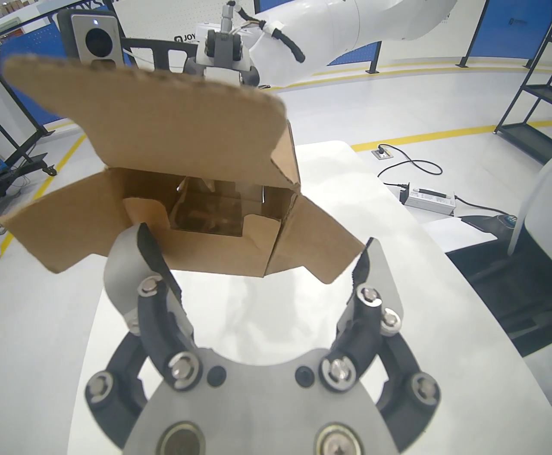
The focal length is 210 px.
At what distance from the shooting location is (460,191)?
1.225 m

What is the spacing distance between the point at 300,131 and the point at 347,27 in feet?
5.818

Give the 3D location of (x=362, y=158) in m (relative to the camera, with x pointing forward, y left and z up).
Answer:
(1.542, -0.751, 0.551)

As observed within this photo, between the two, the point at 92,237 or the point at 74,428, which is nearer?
the point at 92,237

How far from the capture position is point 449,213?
1.112m

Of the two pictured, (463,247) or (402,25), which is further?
(463,247)

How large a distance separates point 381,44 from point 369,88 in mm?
739

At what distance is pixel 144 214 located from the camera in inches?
3.74

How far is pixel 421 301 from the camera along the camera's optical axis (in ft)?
0.983

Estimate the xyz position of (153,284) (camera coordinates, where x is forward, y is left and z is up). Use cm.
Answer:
(7.6, 4.1, -2.0)

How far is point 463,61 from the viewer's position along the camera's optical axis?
2351 mm

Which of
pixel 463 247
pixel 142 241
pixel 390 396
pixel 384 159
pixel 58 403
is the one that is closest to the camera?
pixel 390 396

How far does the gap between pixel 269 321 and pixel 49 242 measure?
10.78 inches

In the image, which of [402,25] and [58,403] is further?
[58,403]

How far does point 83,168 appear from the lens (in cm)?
182.6

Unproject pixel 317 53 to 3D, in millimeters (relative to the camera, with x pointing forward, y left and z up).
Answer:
(262, -71, 235)

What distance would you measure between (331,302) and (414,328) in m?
0.116

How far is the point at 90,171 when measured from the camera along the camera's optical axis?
1772mm

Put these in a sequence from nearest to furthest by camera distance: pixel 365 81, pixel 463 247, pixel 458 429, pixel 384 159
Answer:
pixel 458 429 → pixel 463 247 → pixel 384 159 → pixel 365 81

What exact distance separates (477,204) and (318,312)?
4.872 ft

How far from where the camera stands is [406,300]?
303mm

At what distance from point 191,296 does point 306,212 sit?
293 mm

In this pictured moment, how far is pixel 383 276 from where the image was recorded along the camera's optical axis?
0.307 ft
